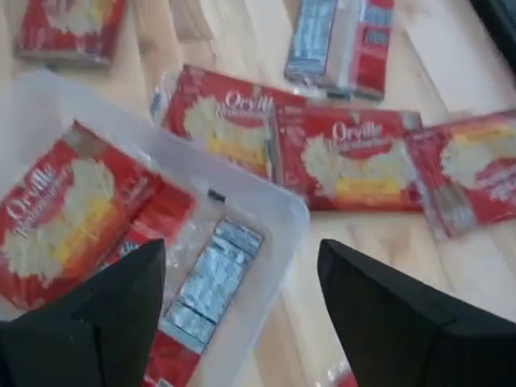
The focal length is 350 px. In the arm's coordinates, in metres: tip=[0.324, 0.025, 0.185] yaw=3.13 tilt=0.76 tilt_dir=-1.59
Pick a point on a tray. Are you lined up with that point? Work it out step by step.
Tray: at (287, 219)
Where the gripper would land if lowered vertically: (223, 308)
Gap right in the image ≈ 0.058 m
Gap up in the image ≈ 0.077 m
Image right, in the arm's axes = (cos(yaw), sin(yaw)) = (cos(3.13), sin(3.13)) = (-1.000, 0.012)
Image up, in the arm's axes = (-sin(yaw), cos(yaw)) = (-0.012, -1.000)
Move = gap right × image right + gap up × image up = 0.058 × (-1.000, 0.012) + 0.077 × (-0.012, -1.000) = (-0.059, -0.076) m
Target = tip + move = (0.324, 0.025) + (-0.059, -0.076) = (0.265, -0.051) m
Distance to move = √((-0.059)² + (-0.076)²) = 0.096 m
Lined up (within 0.02 m)? 0.096 ≥ 0.02, so no
